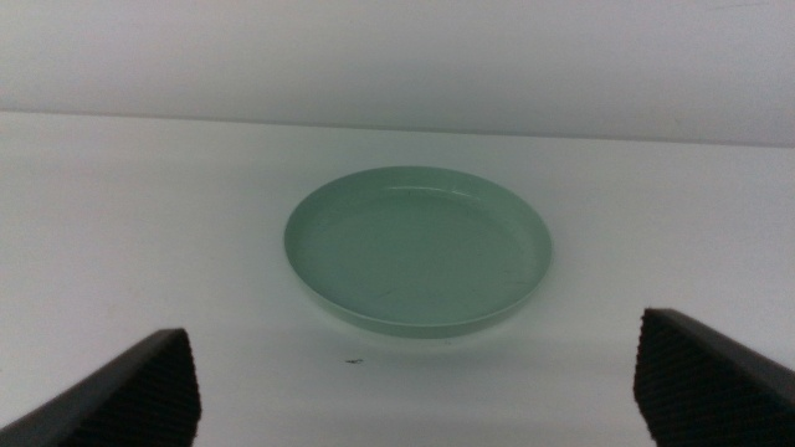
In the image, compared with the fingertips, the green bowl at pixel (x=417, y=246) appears higher.
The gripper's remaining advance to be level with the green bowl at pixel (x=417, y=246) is 28.5 cm.
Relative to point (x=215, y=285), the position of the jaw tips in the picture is lower.
